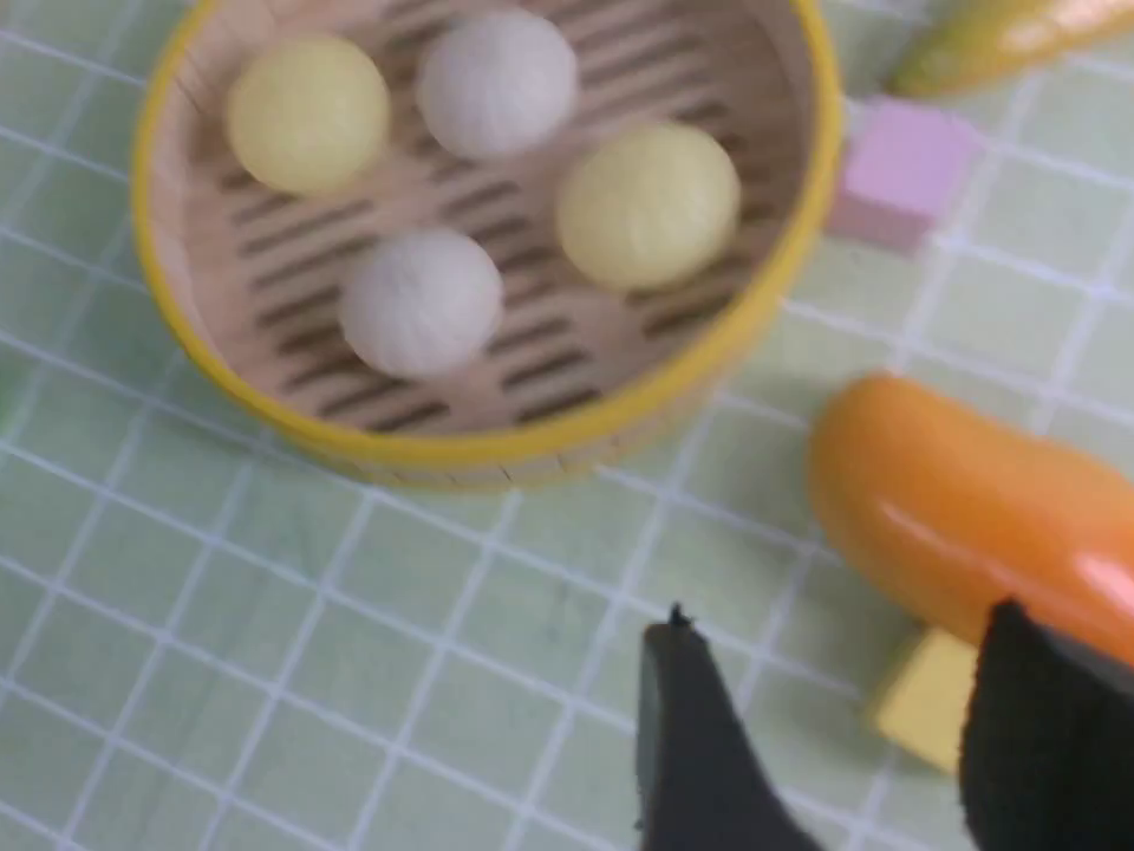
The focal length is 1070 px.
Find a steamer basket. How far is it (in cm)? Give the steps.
Location: (599, 364)
Opposite edges: (138, 243), (810, 243)
Size in pixels = 810 − 138 = 672 px
Real size ≈ 21.2 cm
Depth = focal length × real size / size in pixels = 1070 × 21.2 / 672 = 33.8 cm
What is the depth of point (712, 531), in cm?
35.9
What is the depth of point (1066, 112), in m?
0.361
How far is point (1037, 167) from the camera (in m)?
0.360
